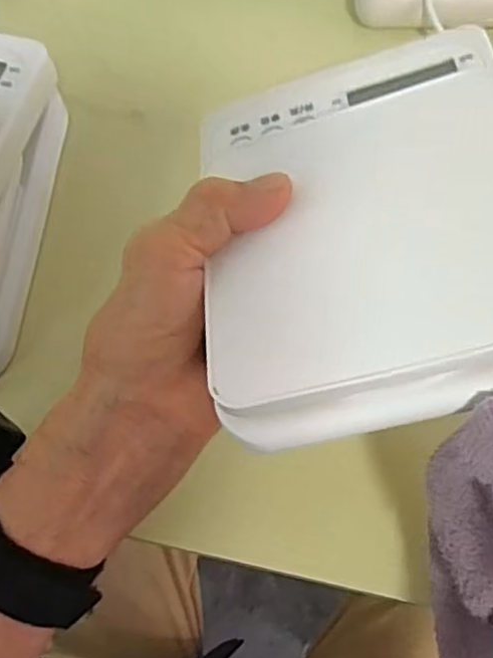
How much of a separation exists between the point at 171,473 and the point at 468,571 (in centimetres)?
11.8

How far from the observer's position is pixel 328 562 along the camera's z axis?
0.30 metres

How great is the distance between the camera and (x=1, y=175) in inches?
14.02

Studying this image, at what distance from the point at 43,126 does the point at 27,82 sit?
0.03 meters

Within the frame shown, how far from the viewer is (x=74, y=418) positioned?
25.0 cm

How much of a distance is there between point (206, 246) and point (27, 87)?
0.569ft

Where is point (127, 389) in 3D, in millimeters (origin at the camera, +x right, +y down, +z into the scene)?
(-43, 23, 245)

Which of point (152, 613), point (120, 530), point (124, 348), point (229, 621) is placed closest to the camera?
point (124, 348)

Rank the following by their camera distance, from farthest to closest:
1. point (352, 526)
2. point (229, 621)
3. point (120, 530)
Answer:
point (229, 621)
point (352, 526)
point (120, 530)

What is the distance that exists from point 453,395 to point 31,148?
270 millimetres

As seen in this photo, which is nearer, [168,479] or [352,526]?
[168,479]

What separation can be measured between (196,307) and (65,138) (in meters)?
0.20

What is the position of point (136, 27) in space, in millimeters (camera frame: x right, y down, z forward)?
(-68, -186, 446)

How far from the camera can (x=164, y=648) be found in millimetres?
541

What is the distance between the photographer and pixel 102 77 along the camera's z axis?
428 millimetres

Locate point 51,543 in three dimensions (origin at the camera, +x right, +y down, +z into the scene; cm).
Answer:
(-7.6, 8.5, 26.0)

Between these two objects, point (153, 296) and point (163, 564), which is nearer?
point (153, 296)

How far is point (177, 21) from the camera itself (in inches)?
17.63

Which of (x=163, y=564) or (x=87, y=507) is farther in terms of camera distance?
(x=163, y=564)

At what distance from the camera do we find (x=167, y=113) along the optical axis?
0.42m

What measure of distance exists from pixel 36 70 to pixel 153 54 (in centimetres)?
9.2

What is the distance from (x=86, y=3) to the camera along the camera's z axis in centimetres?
45.5

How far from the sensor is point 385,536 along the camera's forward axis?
0.30 m
